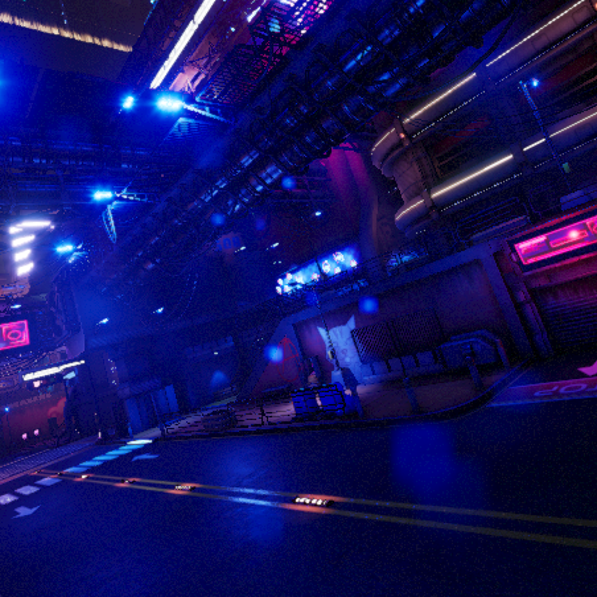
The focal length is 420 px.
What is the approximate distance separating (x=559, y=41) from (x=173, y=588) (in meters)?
24.4

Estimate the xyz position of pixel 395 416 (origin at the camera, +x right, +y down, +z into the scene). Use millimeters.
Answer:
(3091, 3711, 14224)

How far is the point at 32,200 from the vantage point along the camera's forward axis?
2124cm

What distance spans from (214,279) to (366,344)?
2355cm

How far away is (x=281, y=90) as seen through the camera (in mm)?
15122

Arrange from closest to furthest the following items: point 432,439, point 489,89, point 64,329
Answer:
point 432,439
point 489,89
point 64,329

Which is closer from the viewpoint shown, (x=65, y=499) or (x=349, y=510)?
(x=349, y=510)

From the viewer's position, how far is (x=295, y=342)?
2604 cm

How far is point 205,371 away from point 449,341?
2545 cm

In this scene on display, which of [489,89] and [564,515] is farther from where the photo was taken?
[489,89]

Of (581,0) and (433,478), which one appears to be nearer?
(433,478)

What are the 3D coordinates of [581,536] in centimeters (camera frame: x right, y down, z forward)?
(368, 306, 602)

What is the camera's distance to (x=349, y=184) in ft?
131

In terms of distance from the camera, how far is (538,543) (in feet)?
20.2

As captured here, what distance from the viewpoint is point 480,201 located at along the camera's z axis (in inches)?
908

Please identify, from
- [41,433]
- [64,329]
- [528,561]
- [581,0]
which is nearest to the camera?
[528,561]

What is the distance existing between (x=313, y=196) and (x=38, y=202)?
867 inches

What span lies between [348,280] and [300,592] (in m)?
33.9

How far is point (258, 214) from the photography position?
156ft

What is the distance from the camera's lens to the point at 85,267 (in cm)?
2937

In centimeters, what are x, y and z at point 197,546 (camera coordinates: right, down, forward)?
(-218, 520, 951)

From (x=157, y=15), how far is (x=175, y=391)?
4561 cm

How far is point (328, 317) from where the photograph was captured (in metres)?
24.2
